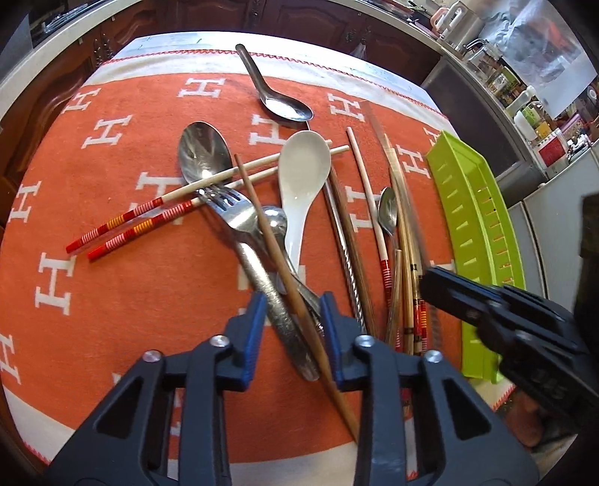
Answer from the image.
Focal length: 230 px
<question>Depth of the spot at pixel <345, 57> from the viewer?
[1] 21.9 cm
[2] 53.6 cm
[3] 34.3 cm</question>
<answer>3</answer>
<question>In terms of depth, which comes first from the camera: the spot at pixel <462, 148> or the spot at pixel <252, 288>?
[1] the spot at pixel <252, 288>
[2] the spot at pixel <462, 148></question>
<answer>1</answer>
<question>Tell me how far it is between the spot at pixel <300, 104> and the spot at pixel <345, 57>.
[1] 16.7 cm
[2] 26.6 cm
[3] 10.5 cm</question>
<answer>2</answer>
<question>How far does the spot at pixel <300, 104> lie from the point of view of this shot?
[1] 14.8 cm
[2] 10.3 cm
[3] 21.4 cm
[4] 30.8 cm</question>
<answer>3</answer>
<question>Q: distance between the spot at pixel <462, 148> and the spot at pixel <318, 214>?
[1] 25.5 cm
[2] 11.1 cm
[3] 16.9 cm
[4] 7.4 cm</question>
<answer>1</answer>
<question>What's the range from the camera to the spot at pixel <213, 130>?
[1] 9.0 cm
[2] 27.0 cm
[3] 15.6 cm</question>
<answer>3</answer>
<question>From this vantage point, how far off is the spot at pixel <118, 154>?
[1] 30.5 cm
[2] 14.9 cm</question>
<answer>2</answer>
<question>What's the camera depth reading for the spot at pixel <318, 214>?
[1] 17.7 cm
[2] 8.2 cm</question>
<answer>1</answer>
